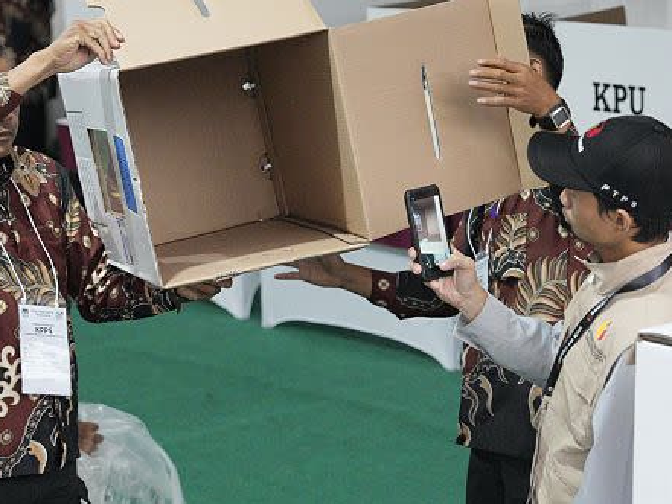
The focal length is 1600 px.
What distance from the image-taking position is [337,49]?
226 cm

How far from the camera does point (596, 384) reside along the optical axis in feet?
6.53

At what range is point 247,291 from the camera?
6325mm

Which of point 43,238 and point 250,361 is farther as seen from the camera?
point 250,361

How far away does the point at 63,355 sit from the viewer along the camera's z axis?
2417mm

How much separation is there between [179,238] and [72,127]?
25cm

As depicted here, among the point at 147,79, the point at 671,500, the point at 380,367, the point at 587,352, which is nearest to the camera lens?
the point at 671,500

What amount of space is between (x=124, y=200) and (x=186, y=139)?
0.25m

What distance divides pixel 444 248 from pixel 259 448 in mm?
2773

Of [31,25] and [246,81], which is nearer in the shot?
[246,81]

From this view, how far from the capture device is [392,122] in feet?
7.67

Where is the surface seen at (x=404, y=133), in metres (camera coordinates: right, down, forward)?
(0.10, -0.18, 2.36)

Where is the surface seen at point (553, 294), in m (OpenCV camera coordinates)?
(0.37, 0.07, 2.68)

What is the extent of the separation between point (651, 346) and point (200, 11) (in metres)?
0.93

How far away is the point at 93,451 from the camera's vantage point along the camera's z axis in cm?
376

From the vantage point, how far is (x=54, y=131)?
30.6 feet

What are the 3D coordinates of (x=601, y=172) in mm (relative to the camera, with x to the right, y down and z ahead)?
(337, -101, 2027)

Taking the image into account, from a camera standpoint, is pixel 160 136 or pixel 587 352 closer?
pixel 587 352

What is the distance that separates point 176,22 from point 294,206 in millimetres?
489

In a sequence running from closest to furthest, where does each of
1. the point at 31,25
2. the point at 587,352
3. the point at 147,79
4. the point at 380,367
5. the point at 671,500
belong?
the point at 671,500 → the point at 587,352 → the point at 147,79 → the point at 380,367 → the point at 31,25

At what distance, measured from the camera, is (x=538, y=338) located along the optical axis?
2327mm

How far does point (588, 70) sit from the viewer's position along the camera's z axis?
508 cm

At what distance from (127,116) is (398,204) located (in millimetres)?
434
